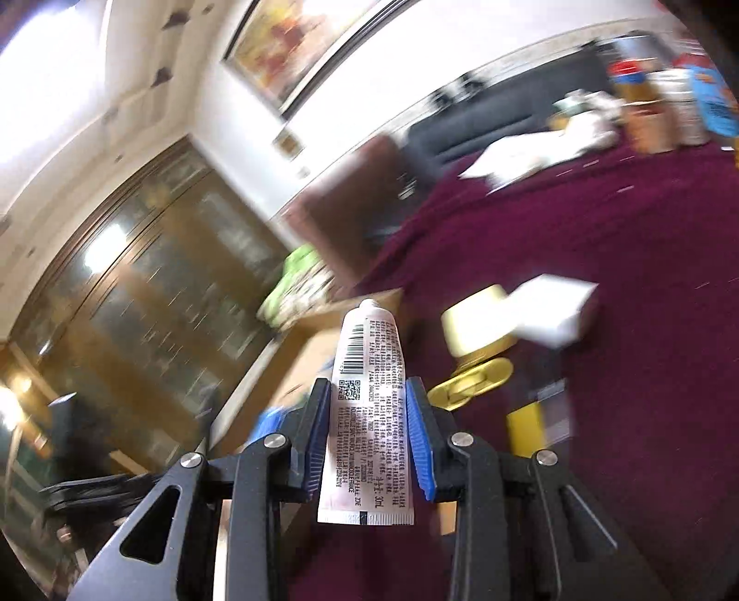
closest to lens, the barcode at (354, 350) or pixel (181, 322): the barcode at (354, 350)
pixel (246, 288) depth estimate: 3.04 meters
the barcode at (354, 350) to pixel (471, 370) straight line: 0.13 meters
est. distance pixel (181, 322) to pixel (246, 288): 0.85 meters
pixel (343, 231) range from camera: 1.45 meters
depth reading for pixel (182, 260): 2.56 meters
